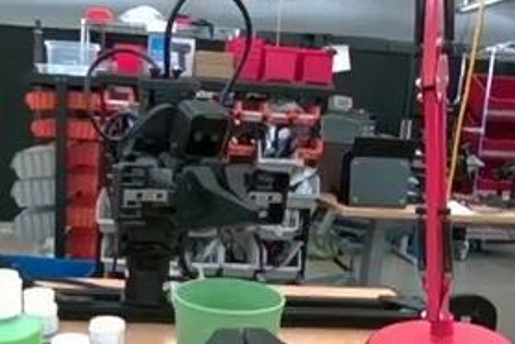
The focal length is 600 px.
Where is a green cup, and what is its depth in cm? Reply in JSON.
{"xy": [220, 313], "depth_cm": 42.0}
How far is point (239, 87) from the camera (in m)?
2.21
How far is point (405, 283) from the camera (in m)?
3.75
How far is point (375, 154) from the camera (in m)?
2.20
